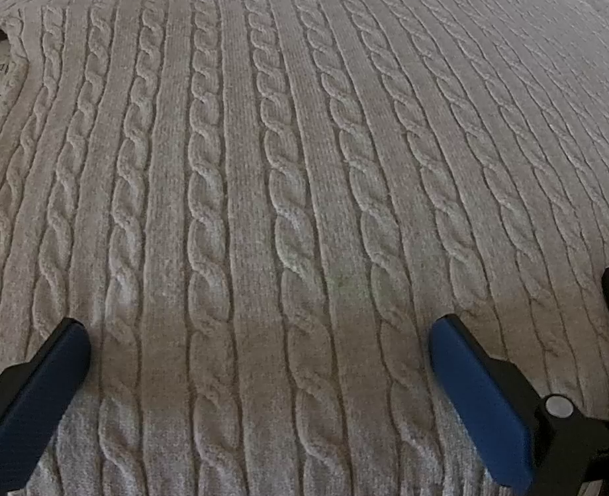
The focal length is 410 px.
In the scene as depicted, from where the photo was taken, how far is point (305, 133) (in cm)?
15.5

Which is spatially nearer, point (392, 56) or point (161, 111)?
point (161, 111)

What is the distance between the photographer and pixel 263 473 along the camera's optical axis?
97 mm

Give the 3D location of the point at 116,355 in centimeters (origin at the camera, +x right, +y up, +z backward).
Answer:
(-5.4, -3.3, -10.8)

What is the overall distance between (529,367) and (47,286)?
0.16 meters

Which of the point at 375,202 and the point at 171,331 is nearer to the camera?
the point at 171,331

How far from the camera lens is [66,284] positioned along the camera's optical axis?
11.6 cm

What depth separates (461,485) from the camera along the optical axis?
3.86 inches

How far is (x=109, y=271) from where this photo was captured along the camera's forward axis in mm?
121

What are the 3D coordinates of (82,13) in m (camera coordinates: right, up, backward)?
(-0.126, 0.134, -0.180)

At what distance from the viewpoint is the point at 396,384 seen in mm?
114

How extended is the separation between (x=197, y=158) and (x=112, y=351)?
75mm

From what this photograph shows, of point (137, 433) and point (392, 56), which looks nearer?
point (137, 433)

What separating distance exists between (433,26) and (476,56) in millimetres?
33

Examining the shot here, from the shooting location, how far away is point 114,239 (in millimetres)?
125

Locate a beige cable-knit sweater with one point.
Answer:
(264, 176)

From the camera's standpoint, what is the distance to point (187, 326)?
0.378ft

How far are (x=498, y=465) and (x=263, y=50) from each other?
18.9cm
